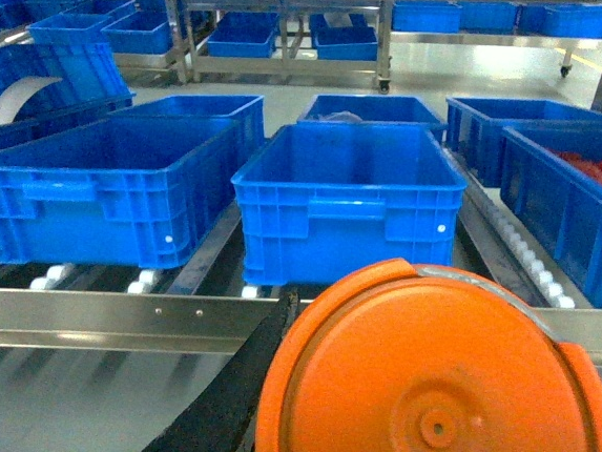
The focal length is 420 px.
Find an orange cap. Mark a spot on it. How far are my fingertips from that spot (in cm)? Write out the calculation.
Where the fingertips would meet: at (379, 305), depth: about 10.1 cm
Orange cap: at (435, 368), depth: about 6.6 cm
Ahead = object depth - fingertip depth = 6.6 - 10.1 = -3.5 cm
Right of the fingertips: about 0.6 cm
Down from the fingertips: about 0.2 cm
Straight-line distance = sqrt(ahead^2 + right^2 + down^2) = sqrt((-3.5)^2 + 0.6^2 + 0.2^2) = 3.6 cm
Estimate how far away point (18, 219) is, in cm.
64.1
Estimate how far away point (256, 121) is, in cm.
126.4
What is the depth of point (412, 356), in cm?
6.6
